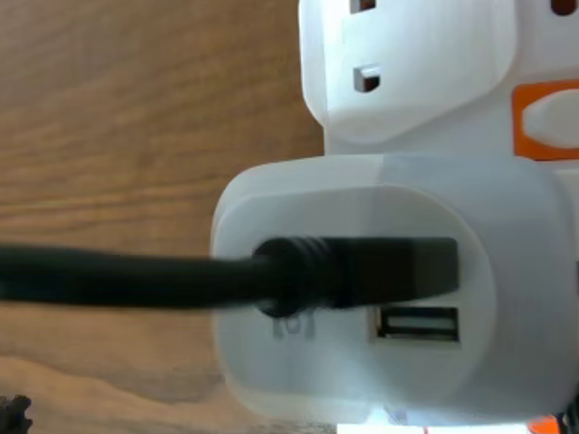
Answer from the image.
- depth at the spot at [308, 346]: 9.3 centimeters
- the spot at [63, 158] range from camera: 21.4 centimeters
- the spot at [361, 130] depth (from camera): 12.1 centimeters
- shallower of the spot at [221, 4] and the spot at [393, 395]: the spot at [393, 395]
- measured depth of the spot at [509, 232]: 8.0 centimeters
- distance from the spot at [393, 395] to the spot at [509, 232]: 3.1 centimeters
